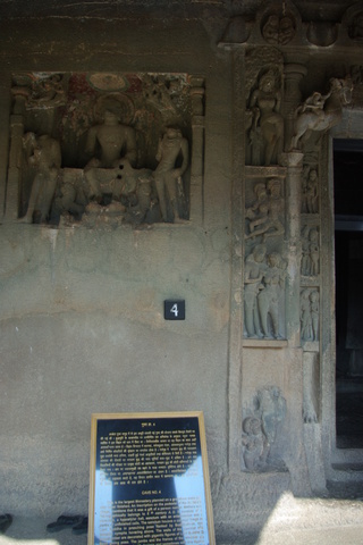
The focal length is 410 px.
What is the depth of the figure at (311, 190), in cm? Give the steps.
Opposite edges: (310, 167), (310, 213)
Physical size: about 40.6 cm
Apparent size = 213 - 167 = 46 px
Distance = focal length * physical size / apparent size = 410 * 40.6 / 46 = 361.9 cm
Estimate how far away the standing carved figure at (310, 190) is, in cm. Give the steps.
Opposite edges: (310, 167), (310, 213)
Physical size: about 40.6 cm
Apparent size = 213 - 167 = 46 px
Distance = focal length * physical size / apparent size = 410 * 40.6 / 46 = 361.9 cm
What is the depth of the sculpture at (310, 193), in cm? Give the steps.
Opposite edges: (310, 167), (310, 213)
Physical size: about 40.6 cm
Apparent size = 213 - 167 = 46 px
Distance = focal length * physical size / apparent size = 410 * 40.6 / 46 = 361.9 cm
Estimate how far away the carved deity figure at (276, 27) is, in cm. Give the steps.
Opposite edges: (261, 29), (295, 29)
Physical size: about 29.6 cm
Apparent size = 295 - 261 = 34 px
Distance = focal length * physical size / apparent size = 410 * 29.6 / 34 = 356.9 cm
